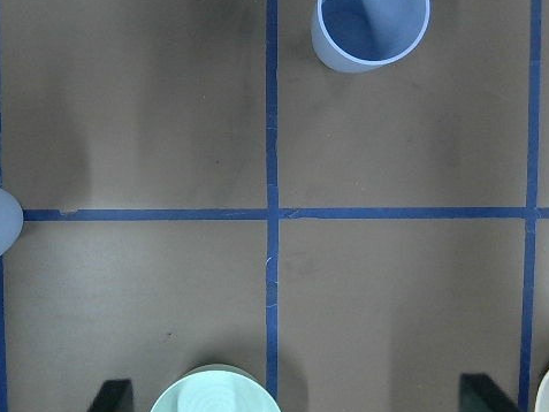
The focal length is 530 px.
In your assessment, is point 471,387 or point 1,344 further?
point 1,344

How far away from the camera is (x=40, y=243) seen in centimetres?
46.9

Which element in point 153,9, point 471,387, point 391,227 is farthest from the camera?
point 391,227

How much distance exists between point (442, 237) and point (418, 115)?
113 mm

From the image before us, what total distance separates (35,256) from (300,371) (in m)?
0.262

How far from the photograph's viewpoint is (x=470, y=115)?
19.08 inches

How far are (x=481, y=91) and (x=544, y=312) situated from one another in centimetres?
21.2

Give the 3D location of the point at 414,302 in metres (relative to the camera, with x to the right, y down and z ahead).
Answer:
(0.128, 0.088, 0.496)

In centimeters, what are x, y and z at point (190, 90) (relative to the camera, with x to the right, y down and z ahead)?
(-7.4, -10.2, 46.5)

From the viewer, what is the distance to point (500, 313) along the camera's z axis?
19.76 inches

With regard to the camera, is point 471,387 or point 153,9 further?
point 153,9

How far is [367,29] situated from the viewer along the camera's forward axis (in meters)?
0.467

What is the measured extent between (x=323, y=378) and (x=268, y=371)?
51 mm

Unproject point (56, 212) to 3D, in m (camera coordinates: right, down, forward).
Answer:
(-0.193, 0.006, 0.467)

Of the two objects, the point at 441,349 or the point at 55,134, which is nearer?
the point at 55,134

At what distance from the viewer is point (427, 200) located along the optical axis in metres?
0.489

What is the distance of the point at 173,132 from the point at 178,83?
44 millimetres

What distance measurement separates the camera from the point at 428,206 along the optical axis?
48.9cm

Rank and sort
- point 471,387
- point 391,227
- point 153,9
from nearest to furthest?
point 471,387 → point 153,9 → point 391,227

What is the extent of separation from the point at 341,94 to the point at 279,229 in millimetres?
132

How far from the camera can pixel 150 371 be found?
1.591ft

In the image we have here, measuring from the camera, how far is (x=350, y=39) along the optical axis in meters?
0.469

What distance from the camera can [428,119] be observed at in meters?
0.482
